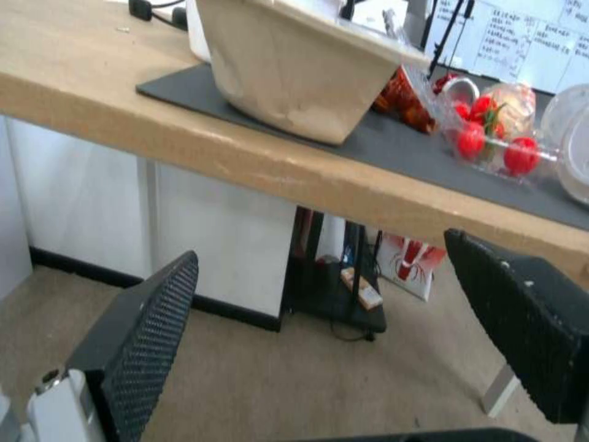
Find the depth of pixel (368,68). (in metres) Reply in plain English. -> It's roughly 0.179 m from the lens.
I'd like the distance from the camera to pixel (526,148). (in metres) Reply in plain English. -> 0.256 m, roughly.
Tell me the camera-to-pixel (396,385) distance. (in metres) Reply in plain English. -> Estimated at 1.021 m.
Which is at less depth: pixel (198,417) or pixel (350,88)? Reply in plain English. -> Pixel (350,88), by the look of it.
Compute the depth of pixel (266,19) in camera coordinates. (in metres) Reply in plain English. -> It's about 0.174 m away.
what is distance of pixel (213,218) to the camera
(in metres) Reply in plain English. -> Around 0.930 m.
